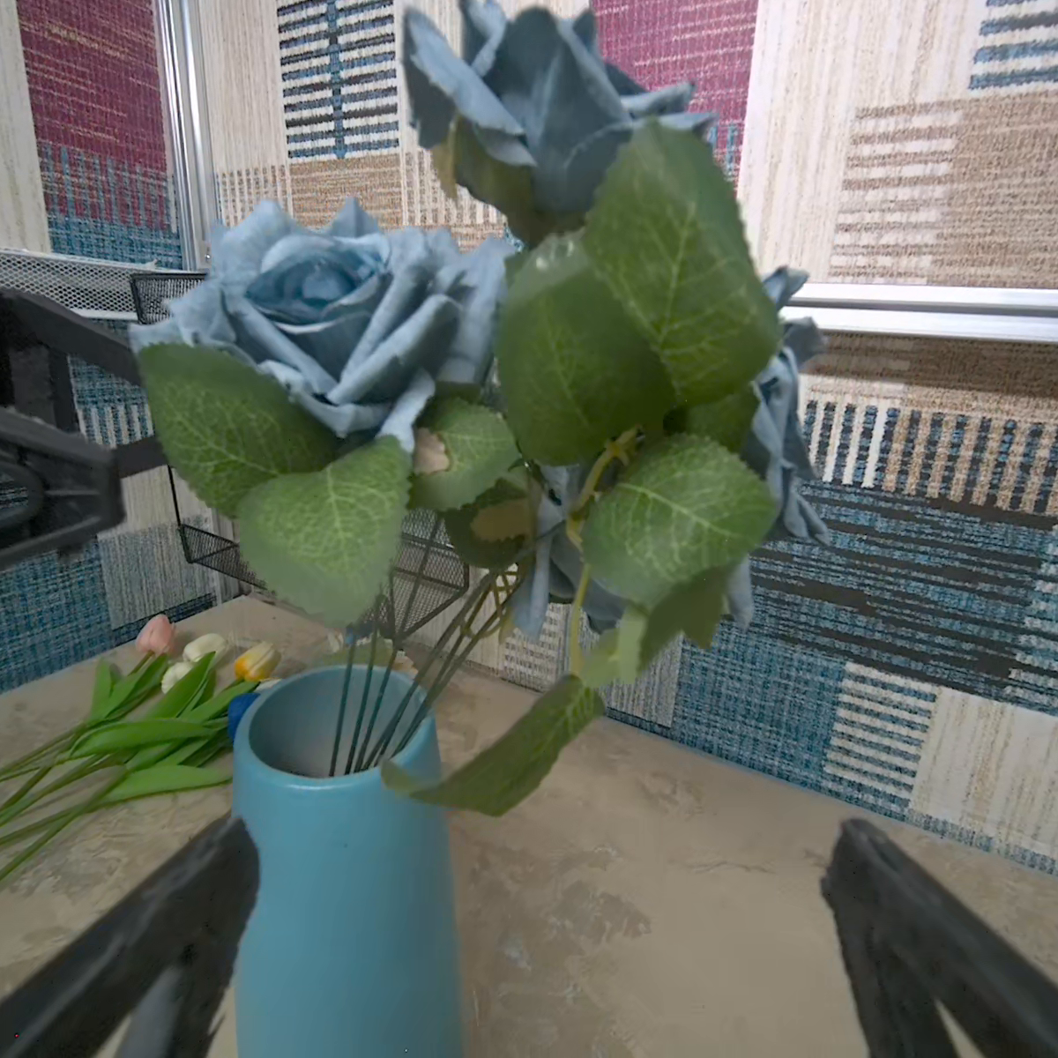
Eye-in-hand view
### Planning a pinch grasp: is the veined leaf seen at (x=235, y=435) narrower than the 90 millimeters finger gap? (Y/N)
Y.

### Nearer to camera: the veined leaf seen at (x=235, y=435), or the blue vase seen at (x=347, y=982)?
The veined leaf.

